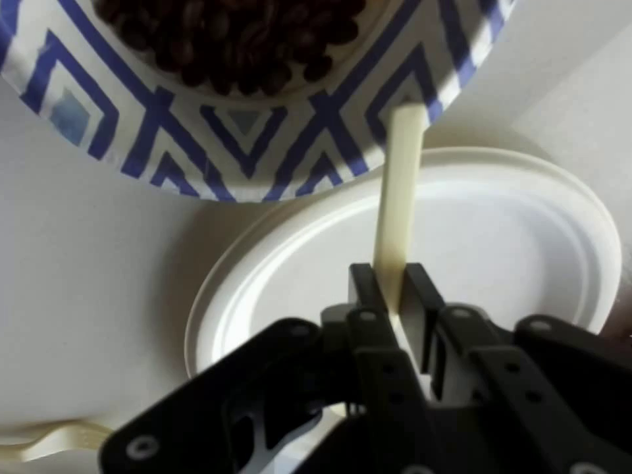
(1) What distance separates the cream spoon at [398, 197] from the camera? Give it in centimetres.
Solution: The cream spoon at [398, 197] sits about 15.0 centimetres away.
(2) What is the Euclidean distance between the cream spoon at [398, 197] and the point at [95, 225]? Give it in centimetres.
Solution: Just about 12.8 centimetres.
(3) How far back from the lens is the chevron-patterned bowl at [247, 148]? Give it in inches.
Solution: Estimated at 6.8 inches.
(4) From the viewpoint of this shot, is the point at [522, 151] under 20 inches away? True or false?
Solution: True
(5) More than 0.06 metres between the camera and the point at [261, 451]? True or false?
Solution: True
